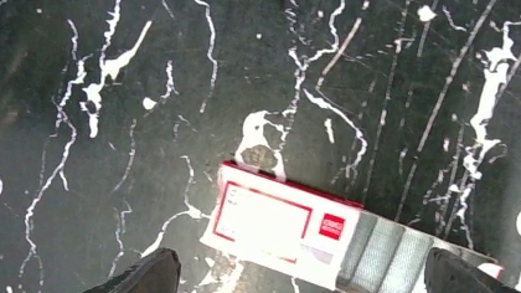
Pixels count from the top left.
sideways move needed to align with the red-and-white box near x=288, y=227?

Left by 0.7 cm.

How far in front of the end effector tip, along its axis, is the red-and-white box?

5.0 cm.

